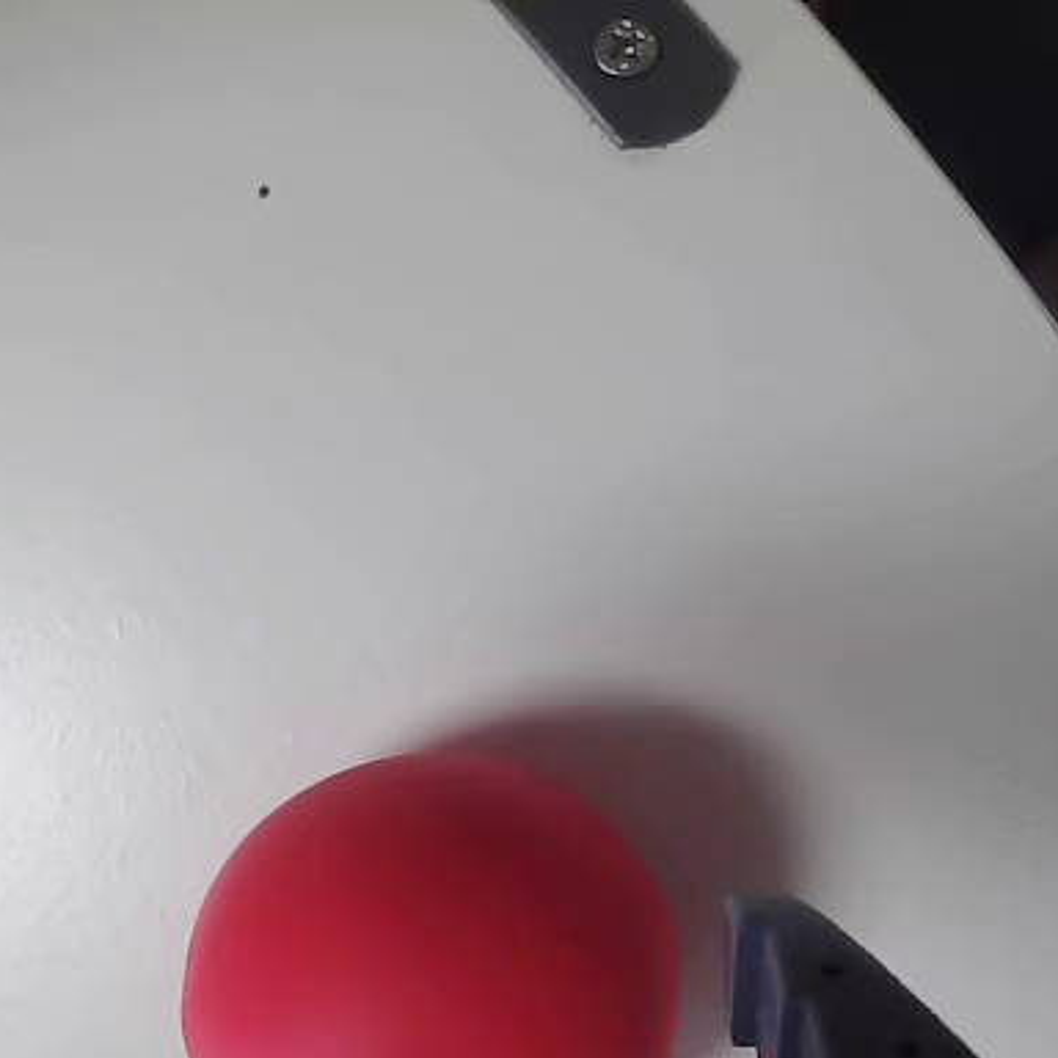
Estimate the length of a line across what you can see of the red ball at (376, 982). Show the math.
Physical span: about 5.8 cm
Endpoints: (191, 952), (674, 1032)
Span in pixels = sqrt((674 - 191)^2 + (1032 - 952)^2) = 490 px
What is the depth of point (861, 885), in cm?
20.8
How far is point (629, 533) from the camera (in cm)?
20.2
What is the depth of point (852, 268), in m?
0.198
